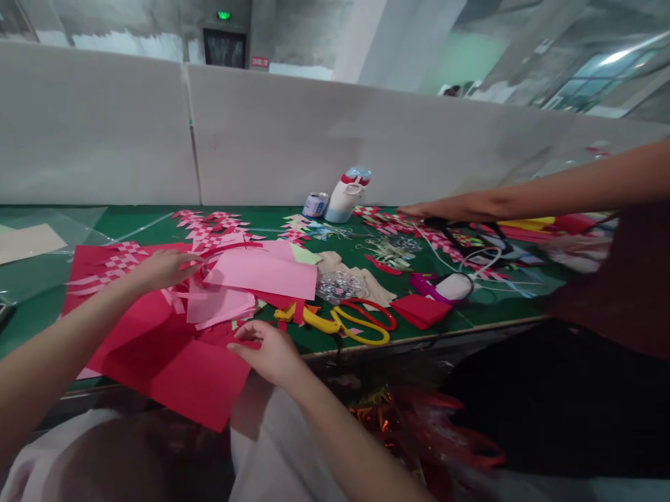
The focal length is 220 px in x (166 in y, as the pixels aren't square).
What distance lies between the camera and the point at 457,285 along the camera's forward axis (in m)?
0.514

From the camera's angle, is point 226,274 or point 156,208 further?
point 156,208

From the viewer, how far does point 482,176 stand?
95.8 cm

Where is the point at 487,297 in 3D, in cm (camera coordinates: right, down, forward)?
(31.6, 13.7, 61.6)

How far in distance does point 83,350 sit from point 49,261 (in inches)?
13.47

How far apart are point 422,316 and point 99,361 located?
503 mm

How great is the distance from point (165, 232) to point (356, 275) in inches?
18.72

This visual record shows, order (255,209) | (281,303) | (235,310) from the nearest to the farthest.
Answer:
(235,310) → (281,303) → (255,209)

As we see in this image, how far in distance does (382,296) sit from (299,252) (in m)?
0.210

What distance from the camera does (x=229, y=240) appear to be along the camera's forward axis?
0.498 m

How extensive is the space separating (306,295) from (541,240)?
896 millimetres

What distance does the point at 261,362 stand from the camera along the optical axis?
0.832ft

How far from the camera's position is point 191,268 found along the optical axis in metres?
0.323

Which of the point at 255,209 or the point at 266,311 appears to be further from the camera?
the point at 255,209

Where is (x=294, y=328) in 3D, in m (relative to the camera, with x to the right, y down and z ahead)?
(-0.066, 0.171, 0.365)

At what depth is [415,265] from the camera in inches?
25.25

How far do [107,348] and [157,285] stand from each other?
0.441ft

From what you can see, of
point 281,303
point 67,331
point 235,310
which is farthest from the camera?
point 281,303

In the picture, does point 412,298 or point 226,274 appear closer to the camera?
point 226,274

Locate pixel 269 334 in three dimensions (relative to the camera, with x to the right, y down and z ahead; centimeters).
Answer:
(-8.3, 14.3, 27.5)

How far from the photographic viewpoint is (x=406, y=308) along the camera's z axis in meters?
0.467

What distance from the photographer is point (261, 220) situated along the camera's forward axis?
61.4cm

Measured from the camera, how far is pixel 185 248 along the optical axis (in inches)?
17.14
